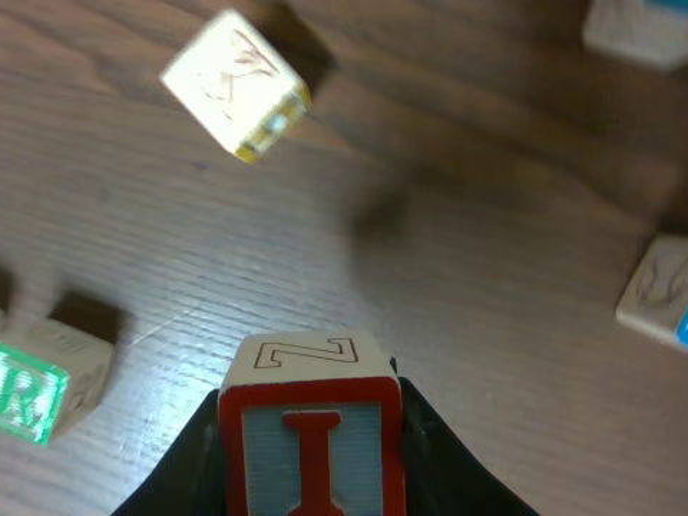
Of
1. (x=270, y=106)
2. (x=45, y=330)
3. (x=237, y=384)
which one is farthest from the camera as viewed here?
(x=45, y=330)

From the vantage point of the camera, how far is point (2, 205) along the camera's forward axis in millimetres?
164

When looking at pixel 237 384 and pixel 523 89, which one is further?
pixel 523 89

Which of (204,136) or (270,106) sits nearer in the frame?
(270,106)

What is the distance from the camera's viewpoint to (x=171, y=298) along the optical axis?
0.548 feet

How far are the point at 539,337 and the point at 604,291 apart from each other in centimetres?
2.6

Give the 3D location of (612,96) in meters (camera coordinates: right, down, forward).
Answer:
(0.088, -0.053, 0.160)

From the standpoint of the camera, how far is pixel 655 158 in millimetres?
162

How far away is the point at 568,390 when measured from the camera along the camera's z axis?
17.0 cm

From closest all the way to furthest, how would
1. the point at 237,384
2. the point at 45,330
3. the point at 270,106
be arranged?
the point at 237,384
the point at 270,106
the point at 45,330

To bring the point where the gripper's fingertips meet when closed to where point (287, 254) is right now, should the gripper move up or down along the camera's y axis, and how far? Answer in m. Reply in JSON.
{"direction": "up", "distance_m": 0.036}

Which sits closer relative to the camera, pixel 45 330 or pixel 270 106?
pixel 270 106

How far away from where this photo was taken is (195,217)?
16.4 cm

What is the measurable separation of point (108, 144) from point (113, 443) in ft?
0.38

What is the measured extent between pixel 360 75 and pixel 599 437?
0.15 metres

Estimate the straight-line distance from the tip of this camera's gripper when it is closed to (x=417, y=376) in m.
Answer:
0.08

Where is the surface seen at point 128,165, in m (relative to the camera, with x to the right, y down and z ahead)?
(-0.079, -0.034, 0.162)

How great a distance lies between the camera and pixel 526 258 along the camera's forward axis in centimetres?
16.5

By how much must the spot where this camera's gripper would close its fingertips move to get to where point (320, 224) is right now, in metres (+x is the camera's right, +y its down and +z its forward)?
(0.001, -0.046, 0.070)

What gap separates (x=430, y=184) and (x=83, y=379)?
0.14m

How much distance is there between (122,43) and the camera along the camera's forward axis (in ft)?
0.52

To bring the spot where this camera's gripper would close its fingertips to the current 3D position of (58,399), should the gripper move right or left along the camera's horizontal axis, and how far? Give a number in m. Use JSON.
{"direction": "left", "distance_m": 0.082}

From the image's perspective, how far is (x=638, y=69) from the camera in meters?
0.16

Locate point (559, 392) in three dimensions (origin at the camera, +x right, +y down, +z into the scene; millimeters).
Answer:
(75, 47, 170)

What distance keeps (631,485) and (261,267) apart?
151mm

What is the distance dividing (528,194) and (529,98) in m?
0.03

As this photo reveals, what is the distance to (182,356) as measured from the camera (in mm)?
169
